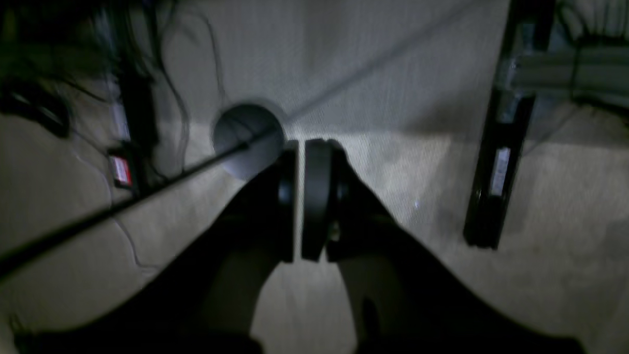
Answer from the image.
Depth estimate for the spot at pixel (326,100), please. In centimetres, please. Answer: About 39.0 cm.
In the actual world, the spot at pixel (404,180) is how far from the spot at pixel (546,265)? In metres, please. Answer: Approximately 0.223 m.
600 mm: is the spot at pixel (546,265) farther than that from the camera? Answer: No
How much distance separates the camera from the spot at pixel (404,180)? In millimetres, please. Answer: I'd estimate 393 mm.
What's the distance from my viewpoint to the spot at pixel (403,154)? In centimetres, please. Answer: It's roughly 38.3 cm from the lens.
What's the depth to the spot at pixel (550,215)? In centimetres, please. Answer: About 35.8 cm.
